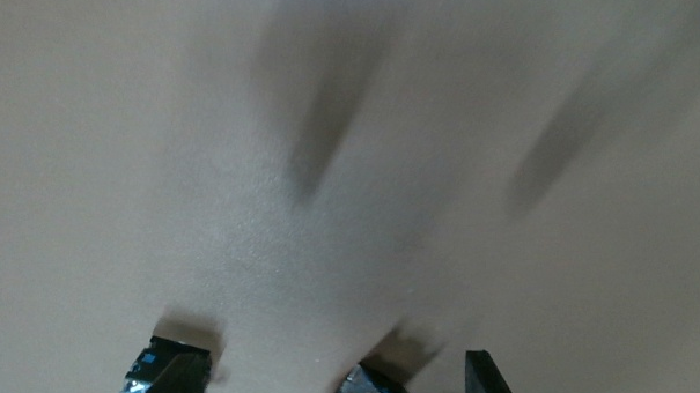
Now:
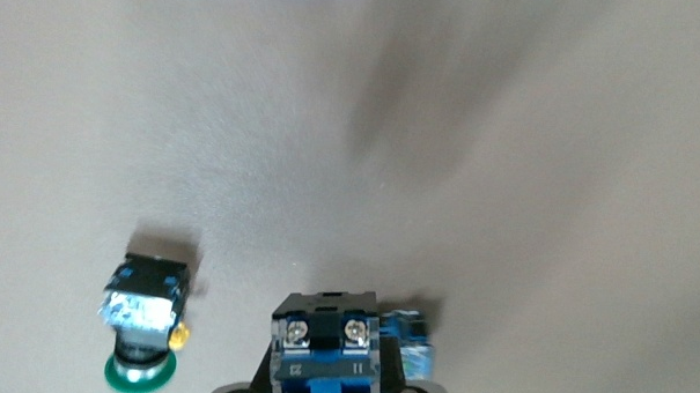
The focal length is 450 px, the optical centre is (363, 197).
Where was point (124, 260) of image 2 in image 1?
[148, 345]
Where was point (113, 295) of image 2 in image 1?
[134, 382]
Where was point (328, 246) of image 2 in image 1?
[352, 346]
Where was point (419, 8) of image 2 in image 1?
[455, 125]
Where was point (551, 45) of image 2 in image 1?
[594, 165]
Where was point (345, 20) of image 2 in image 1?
[379, 133]
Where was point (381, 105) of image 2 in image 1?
[412, 214]
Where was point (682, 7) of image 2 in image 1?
out of view
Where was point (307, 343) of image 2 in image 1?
moved
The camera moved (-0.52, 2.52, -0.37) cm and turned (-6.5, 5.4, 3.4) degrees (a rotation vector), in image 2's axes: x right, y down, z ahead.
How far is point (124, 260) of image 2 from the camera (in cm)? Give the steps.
Match in image 1: (148, 345)
Lens distortion: small
With the camera's turn undone = (148, 345) rotated by (6.5, -5.4, -3.4) degrees = (109, 310)
Shift in y = 310 - 260 = 50 px
Pixels from centre = 310 - 197 = 113 px
Depth = (focal length * move down - pixels from centre * move ahead) / shift = (450 * 2.52 - 113 * (-0.37)) / 50 = (1134 - (-41.81)) / 50 = 1175.81 / 50 = 23.5 cm
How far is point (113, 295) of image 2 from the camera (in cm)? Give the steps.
Match in image 1: (134, 382)
Lens distortion: small
With the camera's turn undone = (134, 382) rotated by (6.5, -5.4, -3.4) degrees = (99, 347)
Shift in y = 347 - 295 = 52 px
Pixels from centre = 347 - 197 = 150 px
Depth = (focal length * move down - pixels from centre * move ahead) / shift = (450 * 2.52 - 150 * (-0.37)) / 52 = (1134 - (-55.5)) / 52 = 1189.5 / 52 = 22.9 cm
